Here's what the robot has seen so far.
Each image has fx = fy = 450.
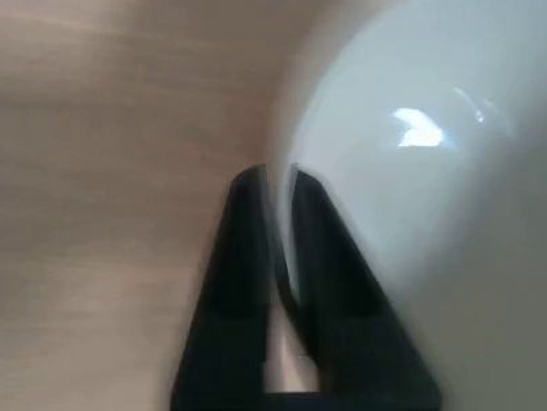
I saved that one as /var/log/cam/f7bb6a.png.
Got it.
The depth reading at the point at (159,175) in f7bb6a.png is 17.8 cm.
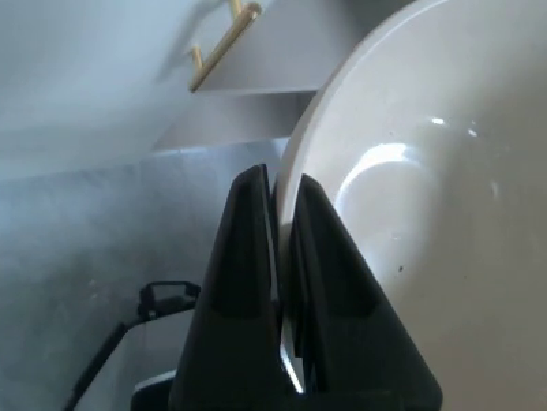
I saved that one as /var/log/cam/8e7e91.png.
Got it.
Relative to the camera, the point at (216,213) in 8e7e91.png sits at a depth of 102.7 cm.
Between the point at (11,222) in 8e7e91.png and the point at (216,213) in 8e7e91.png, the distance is 42.4 cm.
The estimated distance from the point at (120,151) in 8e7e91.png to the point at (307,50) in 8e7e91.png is 35.1 cm.
